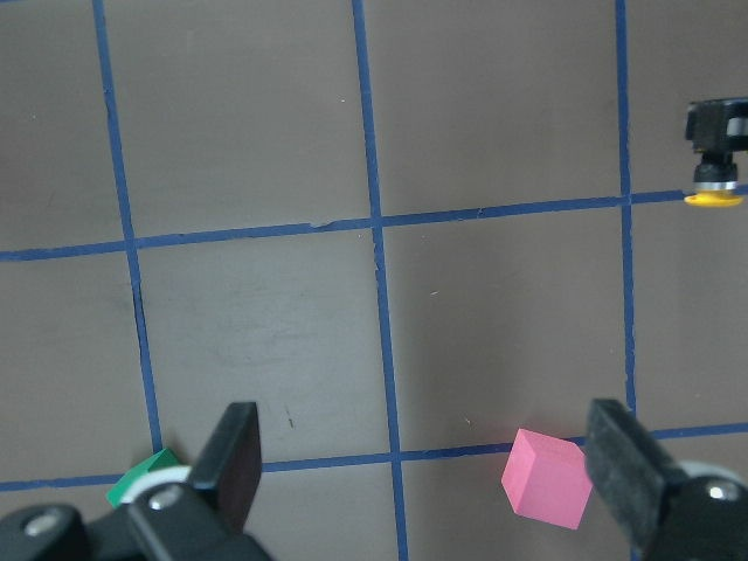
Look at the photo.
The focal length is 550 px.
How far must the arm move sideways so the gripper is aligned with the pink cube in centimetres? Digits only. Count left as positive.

-12.6

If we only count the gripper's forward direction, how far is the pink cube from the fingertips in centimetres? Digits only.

29.2

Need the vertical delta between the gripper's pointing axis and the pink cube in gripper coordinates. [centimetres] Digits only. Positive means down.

+20.7

